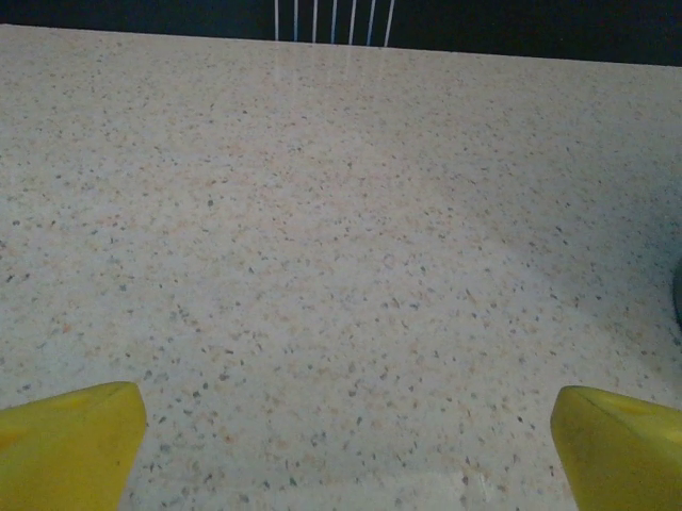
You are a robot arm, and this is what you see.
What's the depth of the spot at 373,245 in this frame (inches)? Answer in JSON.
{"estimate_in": 9.1}
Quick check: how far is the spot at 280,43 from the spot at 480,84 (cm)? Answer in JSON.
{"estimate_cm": 19.6}
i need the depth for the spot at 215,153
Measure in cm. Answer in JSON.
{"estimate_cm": 27.3}
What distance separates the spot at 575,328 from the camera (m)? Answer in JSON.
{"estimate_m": 0.205}
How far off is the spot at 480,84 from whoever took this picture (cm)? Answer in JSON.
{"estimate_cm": 38.5}
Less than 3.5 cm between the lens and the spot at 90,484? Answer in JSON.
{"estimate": false}
